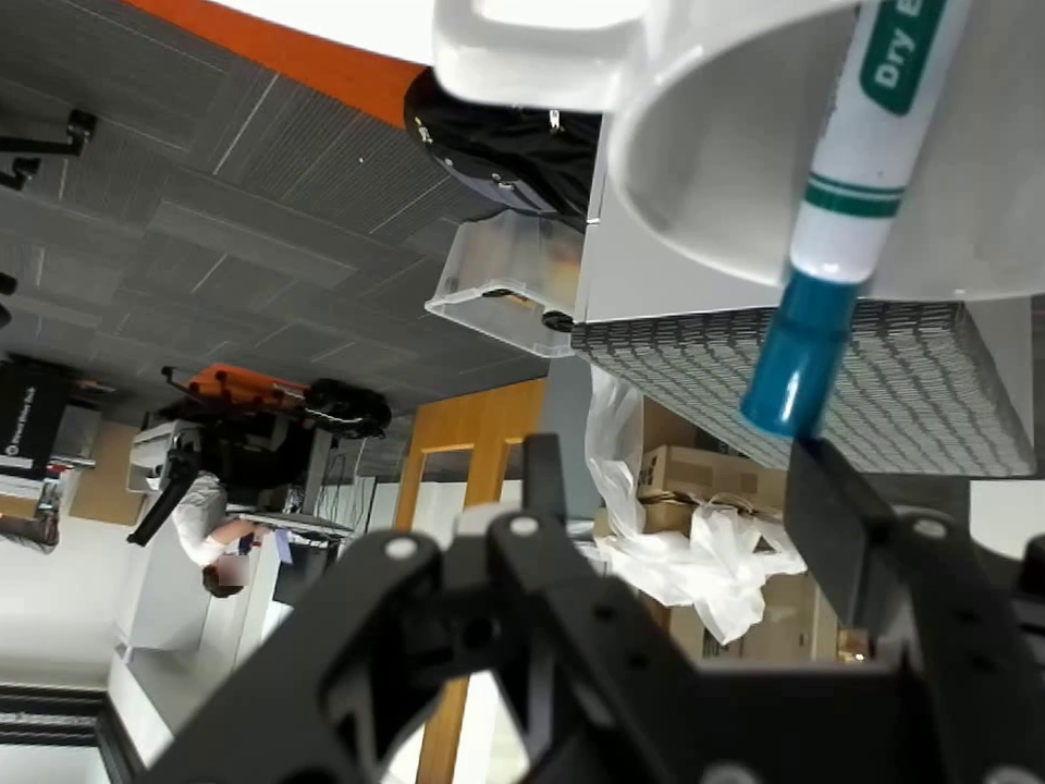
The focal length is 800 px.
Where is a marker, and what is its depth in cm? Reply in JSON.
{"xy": [843, 234], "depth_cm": 14.1}
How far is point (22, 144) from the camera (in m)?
1.847
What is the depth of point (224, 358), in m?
4.429
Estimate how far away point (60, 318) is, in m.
4.051
